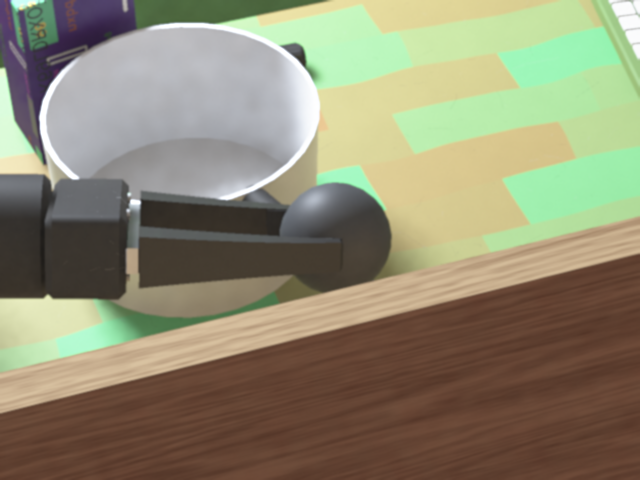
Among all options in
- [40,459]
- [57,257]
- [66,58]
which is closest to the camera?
[40,459]

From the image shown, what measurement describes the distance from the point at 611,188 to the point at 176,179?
1.117ft

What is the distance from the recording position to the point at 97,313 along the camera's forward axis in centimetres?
124.4

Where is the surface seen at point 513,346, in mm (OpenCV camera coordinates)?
(83, 45, 728)

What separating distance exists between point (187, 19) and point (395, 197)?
0.629 m

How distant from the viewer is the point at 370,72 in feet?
4.705

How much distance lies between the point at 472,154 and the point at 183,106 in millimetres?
233

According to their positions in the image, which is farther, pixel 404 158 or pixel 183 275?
pixel 404 158

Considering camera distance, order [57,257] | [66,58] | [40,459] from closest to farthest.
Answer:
[40,459] < [57,257] < [66,58]

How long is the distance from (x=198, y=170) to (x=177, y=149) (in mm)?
31

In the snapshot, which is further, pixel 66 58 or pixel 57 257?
pixel 66 58

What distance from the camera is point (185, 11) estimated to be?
1.876 meters

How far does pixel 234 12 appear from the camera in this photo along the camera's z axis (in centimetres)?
189.8

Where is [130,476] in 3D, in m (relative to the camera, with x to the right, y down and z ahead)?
(-0.078, 0.098, 0.706)

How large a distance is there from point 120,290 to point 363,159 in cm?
56.7

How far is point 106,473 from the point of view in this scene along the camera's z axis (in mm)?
700

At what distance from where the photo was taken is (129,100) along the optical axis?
4.358ft

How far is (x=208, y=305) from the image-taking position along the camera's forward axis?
123.4 centimetres

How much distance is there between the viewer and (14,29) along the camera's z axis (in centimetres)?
127.5

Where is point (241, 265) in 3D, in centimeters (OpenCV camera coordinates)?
(-3.8, 1.2, 81.7)

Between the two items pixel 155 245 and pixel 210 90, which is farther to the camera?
pixel 210 90

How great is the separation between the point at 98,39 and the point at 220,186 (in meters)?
0.147

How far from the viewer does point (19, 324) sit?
1237 mm
